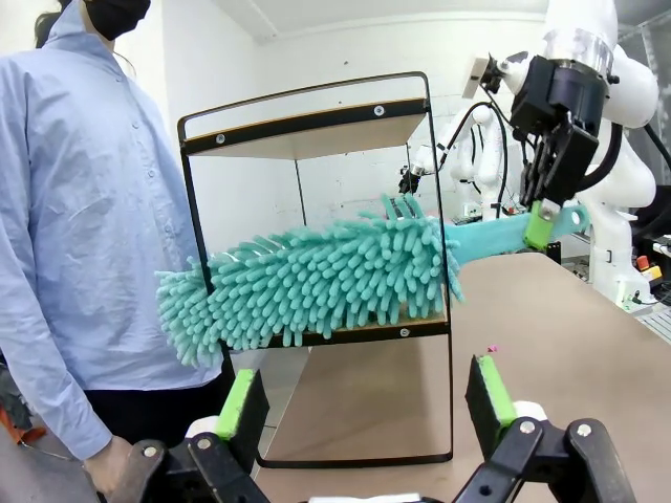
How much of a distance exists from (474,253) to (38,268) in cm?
49.9

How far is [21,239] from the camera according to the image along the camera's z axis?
34.0 centimetres

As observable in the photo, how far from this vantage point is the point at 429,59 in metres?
3.250

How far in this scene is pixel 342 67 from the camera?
3.346 m

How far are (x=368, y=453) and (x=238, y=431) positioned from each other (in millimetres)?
316

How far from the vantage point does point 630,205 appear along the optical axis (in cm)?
74.7

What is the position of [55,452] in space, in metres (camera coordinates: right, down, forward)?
(-1.581, 1.097, 1.510)

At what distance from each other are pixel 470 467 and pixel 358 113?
34.3 centimetres

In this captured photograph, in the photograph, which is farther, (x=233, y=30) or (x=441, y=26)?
(x=441, y=26)

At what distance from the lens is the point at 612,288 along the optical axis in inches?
31.87

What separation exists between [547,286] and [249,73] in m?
3.148

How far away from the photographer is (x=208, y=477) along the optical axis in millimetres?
82

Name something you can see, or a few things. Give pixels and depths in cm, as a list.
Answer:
- duster [314, 283]: 30.0 cm

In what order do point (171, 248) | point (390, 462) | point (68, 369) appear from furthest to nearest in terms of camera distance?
point (171, 248)
point (68, 369)
point (390, 462)

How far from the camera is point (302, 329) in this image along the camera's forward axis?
12.01 inches

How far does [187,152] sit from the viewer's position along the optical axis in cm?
29.6

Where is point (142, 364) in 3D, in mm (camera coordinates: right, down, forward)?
(-267, 147, 464)

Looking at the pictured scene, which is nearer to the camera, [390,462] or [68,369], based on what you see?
[390,462]
